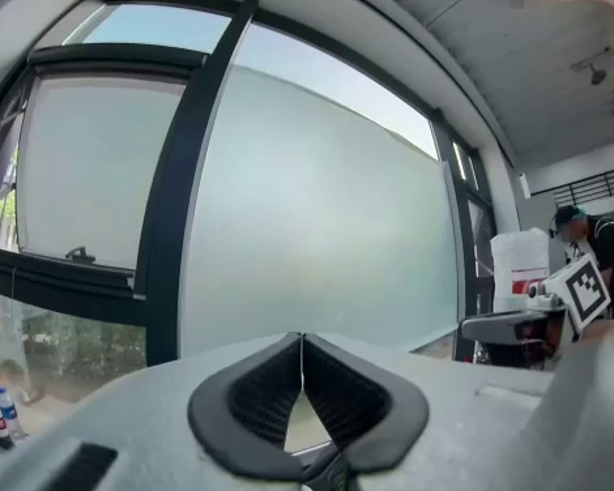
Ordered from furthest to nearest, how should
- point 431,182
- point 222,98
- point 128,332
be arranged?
point 431,182, point 222,98, point 128,332

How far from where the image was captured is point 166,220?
0.413 metres

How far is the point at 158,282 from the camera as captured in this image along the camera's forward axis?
38.9 centimetres

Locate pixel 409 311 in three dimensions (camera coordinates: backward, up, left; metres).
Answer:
(-0.918, -0.337, -0.520)

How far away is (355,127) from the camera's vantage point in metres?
0.902

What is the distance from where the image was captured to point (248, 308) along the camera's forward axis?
0.590 m

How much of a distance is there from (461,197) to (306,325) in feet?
4.810

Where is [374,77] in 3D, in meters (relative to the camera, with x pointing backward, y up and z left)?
(-1.074, 1.161, -0.477)

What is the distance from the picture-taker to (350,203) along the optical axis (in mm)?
817

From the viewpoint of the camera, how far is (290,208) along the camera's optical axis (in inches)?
27.20

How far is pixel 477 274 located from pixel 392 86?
1.550 m

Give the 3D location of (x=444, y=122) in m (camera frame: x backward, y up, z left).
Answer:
(-1.361, 1.078, -1.228)

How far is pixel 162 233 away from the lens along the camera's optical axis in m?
0.406

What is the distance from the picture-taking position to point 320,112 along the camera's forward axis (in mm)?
808

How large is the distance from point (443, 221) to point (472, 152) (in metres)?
1.508

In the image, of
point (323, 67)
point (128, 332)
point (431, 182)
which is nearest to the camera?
point (128, 332)

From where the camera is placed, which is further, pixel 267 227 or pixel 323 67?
pixel 323 67

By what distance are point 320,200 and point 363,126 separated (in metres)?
0.556

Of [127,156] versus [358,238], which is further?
[358,238]

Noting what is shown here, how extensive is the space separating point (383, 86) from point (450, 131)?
3.088 feet

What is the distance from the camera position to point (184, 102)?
457 millimetres

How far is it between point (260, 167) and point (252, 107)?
27.4cm

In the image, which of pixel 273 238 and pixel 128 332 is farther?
pixel 273 238
